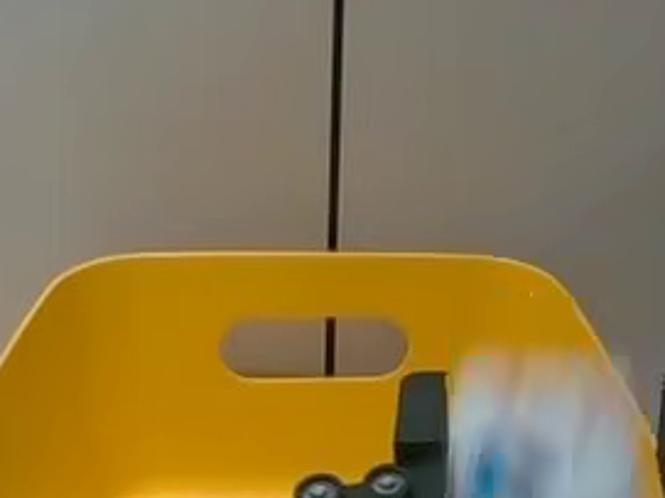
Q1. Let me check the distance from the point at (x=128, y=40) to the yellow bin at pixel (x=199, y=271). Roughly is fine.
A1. It's about 10 cm.

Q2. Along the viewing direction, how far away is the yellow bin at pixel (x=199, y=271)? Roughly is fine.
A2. The camera is 41 cm from the yellow bin at pixel (x=199, y=271).

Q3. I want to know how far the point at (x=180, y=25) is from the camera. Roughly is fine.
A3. The depth is 38 cm.

